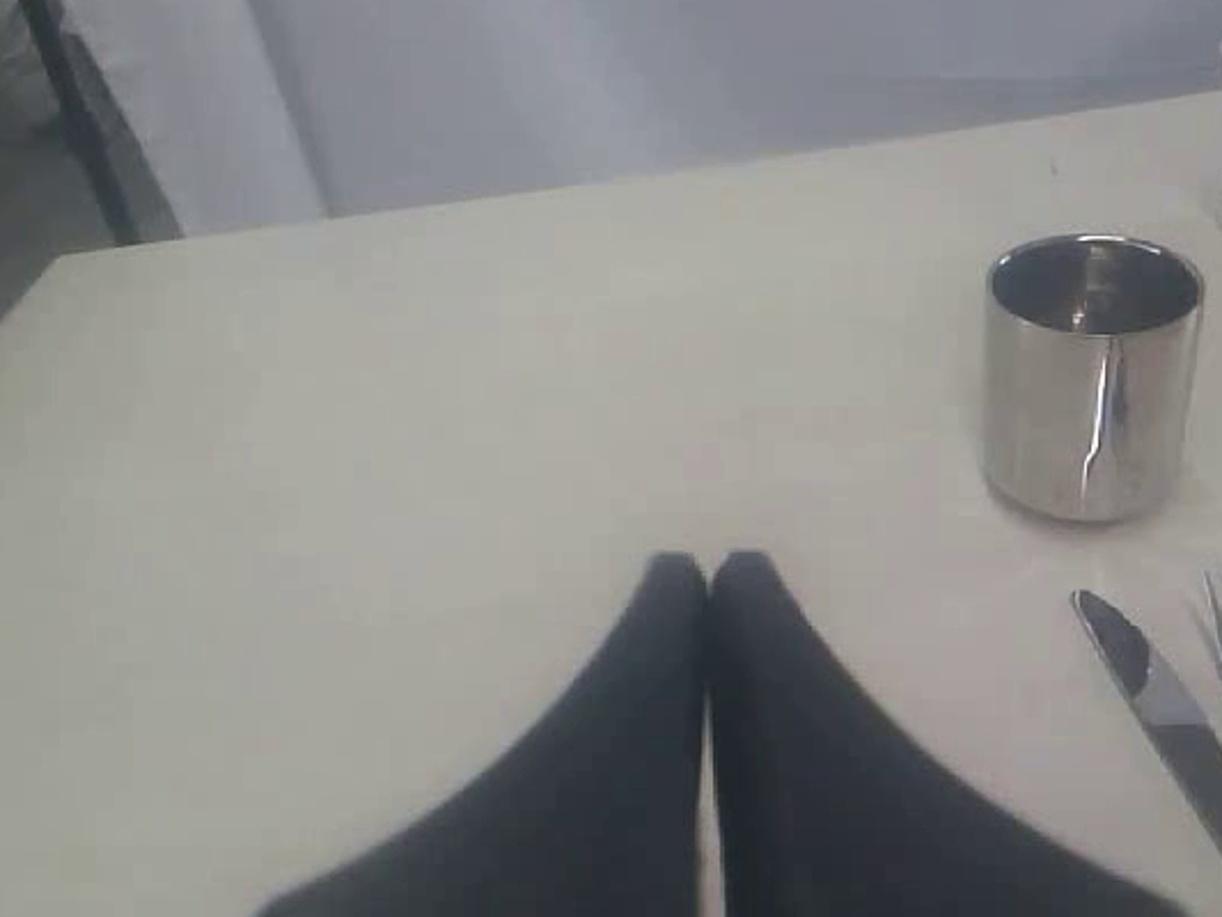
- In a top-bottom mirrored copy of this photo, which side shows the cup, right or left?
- right
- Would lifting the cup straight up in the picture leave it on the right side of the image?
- yes
